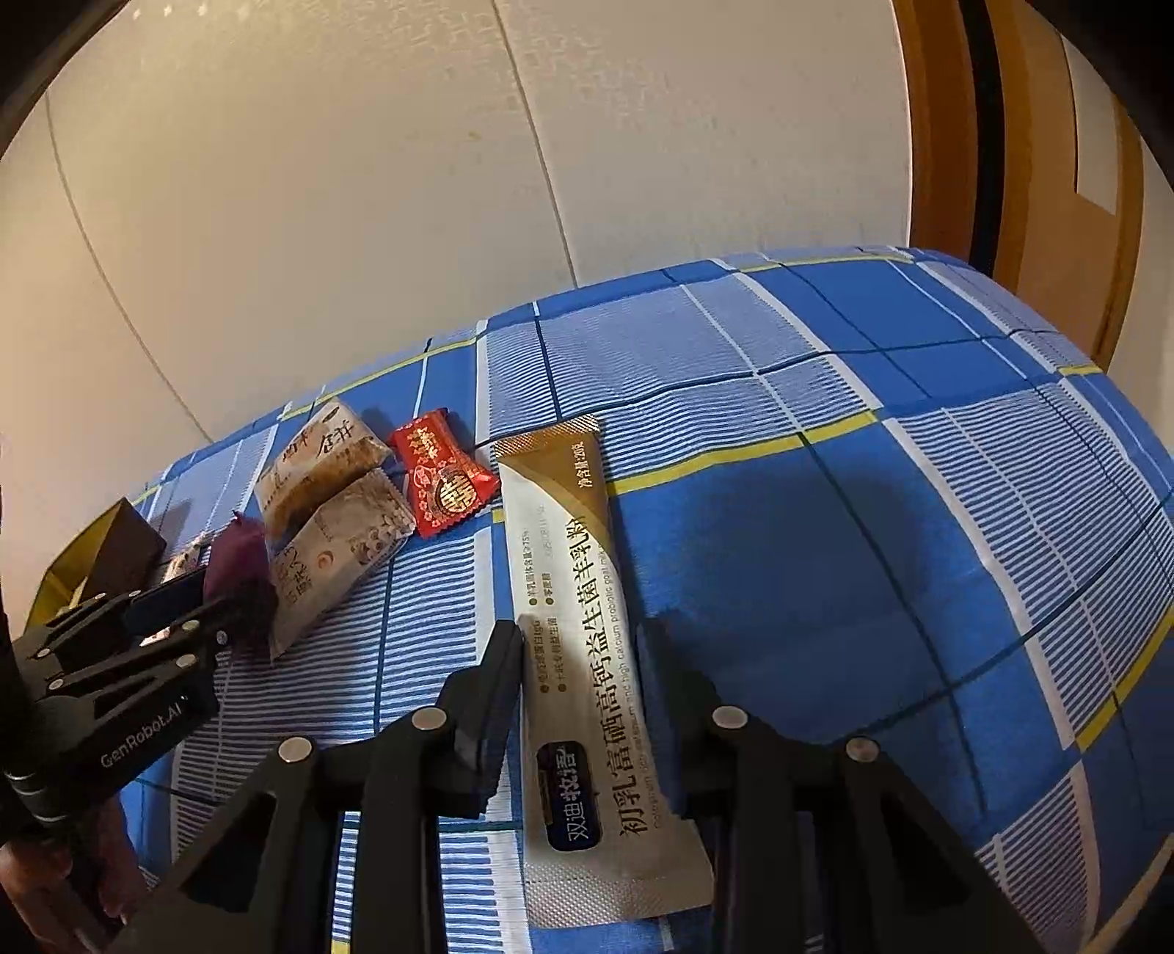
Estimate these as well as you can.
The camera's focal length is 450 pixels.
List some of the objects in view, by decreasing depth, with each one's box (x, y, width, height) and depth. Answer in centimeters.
- beige snack packet: [255, 398, 135, 145]; 19.8 cm
- red candy packet: [390, 409, 110, 129]; 17.4 cm
- beige snack packet: [270, 468, 145, 191]; 17.3 cm
- beige snack packet: [495, 417, 218, 511]; 8.8 cm

